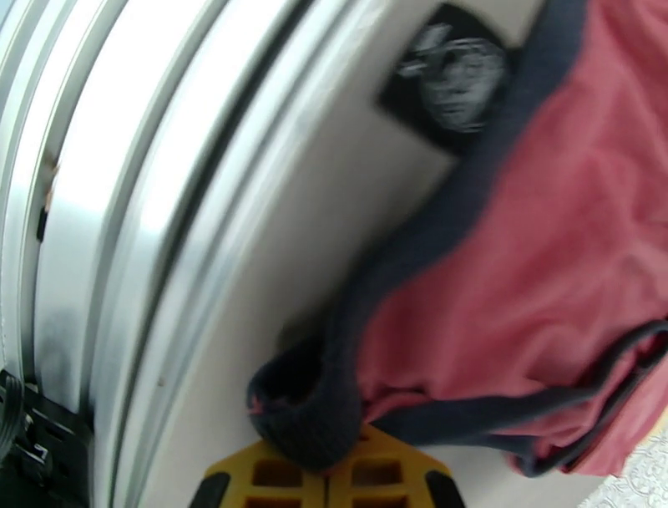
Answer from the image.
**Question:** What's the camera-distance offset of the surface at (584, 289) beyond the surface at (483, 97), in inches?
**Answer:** about 1.1 in

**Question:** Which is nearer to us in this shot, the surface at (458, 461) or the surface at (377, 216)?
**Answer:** the surface at (377, 216)

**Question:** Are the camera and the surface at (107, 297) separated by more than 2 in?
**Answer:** yes

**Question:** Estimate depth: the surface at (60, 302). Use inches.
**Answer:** about 3.3 in

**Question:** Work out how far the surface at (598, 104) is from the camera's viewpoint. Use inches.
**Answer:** about 3.3 in

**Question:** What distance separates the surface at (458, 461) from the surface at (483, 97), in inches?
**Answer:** about 6.4 in

